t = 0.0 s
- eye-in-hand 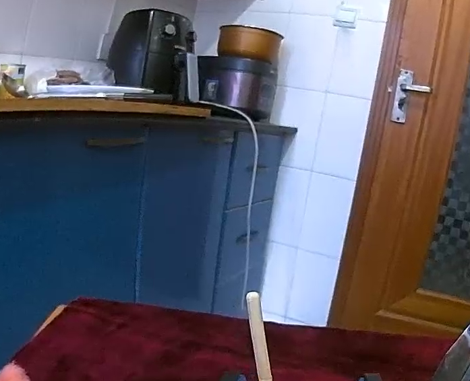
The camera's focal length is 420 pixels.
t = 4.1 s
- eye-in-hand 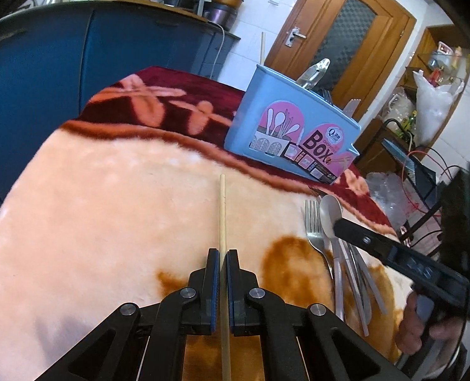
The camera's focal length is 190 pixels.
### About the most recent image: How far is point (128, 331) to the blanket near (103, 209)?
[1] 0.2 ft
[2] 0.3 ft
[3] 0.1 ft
2

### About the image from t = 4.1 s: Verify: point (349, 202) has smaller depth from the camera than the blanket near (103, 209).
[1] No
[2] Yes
1

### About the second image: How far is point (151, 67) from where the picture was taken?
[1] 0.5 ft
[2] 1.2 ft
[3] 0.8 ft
2

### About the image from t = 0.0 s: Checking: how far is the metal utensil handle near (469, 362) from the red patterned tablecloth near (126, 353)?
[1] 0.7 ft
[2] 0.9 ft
2

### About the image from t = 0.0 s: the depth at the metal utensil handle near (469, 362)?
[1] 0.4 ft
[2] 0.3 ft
1

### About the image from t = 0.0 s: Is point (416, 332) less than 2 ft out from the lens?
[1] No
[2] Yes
1

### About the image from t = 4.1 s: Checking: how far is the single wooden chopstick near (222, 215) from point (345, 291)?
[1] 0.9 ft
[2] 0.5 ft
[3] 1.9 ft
2

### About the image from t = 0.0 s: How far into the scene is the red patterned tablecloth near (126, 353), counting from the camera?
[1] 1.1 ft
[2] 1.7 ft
1

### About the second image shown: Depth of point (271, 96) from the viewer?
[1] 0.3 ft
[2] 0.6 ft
2

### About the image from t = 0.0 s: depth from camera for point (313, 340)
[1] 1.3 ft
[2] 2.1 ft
1

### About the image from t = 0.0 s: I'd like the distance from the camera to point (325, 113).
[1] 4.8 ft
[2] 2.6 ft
1

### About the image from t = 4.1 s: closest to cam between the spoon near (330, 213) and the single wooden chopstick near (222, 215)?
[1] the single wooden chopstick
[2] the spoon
1

